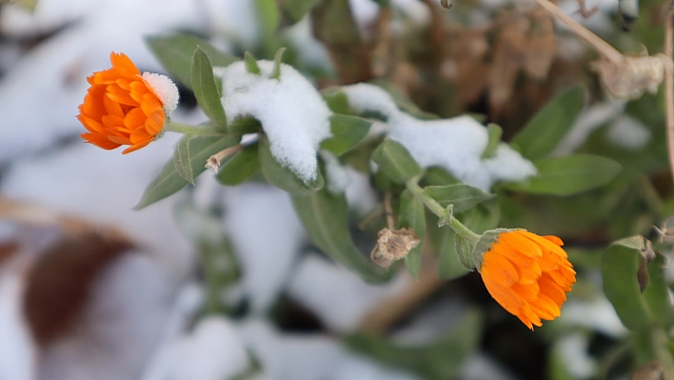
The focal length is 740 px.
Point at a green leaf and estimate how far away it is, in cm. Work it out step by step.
Location: (568, 175)
Edge pixels: (505, 186), (620, 166)
Size in the image = √((620 − 505)² + (186 − 166)²) = 117 px
Real size ≈ 4.6 cm
Depth = focal length × real size ÷ size in the image = 740 × 4.6 ÷ 117 = 29.1 cm
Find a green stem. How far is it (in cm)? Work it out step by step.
Location: (441, 211)
Edge pixels: (407, 181), (476, 243)
Size in the image = √((476 − 407)² + (243 − 181)²) = 93 px
Real size ≈ 3.1 cm
Depth = focal length × real size ÷ size in the image = 740 × 3.1 ÷ 93 = 24.7 cm
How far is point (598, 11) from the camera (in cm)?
36.4
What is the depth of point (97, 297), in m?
0.394
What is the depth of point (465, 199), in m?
0.251
